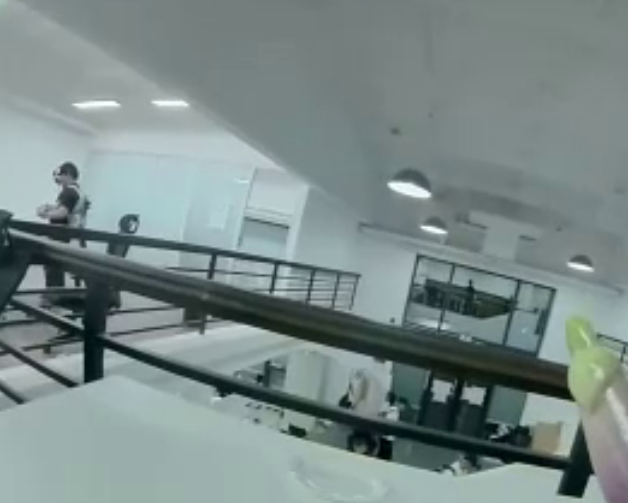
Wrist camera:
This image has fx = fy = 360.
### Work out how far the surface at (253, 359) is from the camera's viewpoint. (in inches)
It's about 198.9 in away.

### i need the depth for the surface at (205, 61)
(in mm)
Somewhere near 3135 mm.

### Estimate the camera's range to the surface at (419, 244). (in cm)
The depth is 802.4 cm.

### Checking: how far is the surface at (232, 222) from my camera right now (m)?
Approximately 6.176 m.

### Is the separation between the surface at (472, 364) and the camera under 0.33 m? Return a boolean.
False

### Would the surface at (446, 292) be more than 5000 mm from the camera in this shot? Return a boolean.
True

